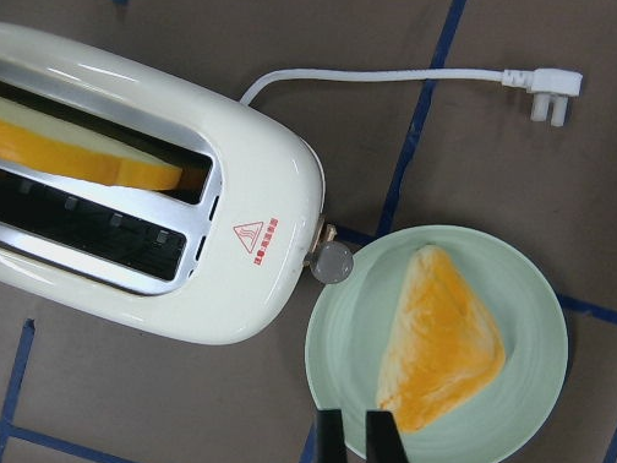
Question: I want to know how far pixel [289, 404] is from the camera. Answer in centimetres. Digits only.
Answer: 46.0

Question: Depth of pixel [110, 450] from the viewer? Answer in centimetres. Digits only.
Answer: 46.7

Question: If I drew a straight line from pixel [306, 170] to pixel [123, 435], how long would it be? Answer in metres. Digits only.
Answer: 0.305

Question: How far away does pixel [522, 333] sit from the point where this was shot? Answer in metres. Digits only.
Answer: 0.441

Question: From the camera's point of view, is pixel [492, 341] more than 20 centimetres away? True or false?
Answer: true

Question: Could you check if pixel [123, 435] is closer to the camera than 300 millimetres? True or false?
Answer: false

